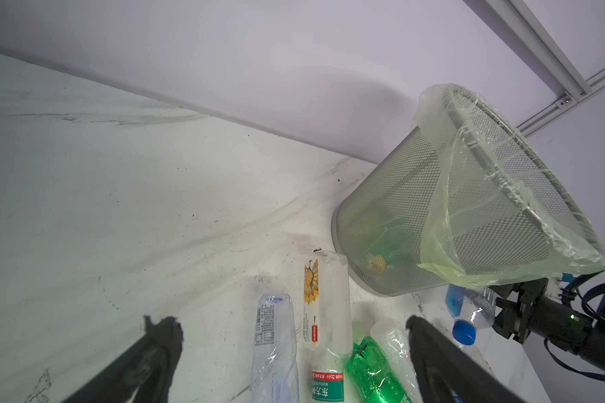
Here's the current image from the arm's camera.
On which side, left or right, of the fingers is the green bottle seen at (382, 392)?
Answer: Compared with the jaws, the green bottle seen at (382, 392) is off to the right.
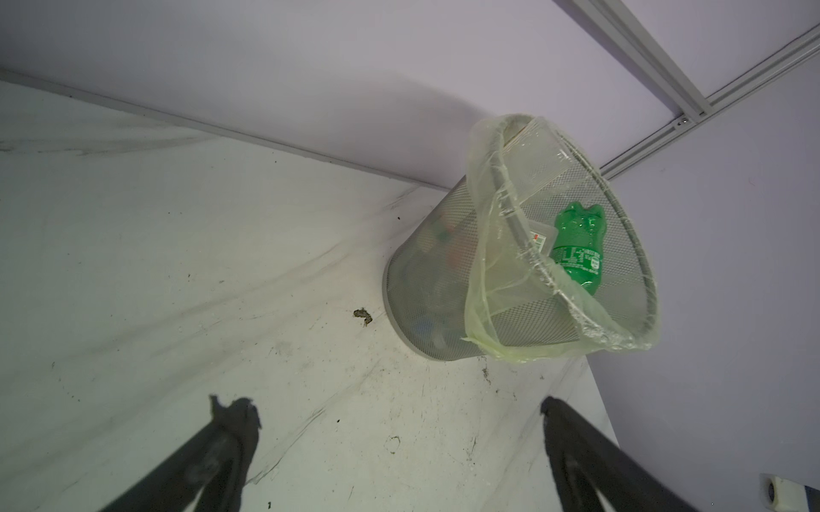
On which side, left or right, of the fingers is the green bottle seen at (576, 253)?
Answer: Compared with the jaws, the green bottle seen at (576, 253) is off to the right.
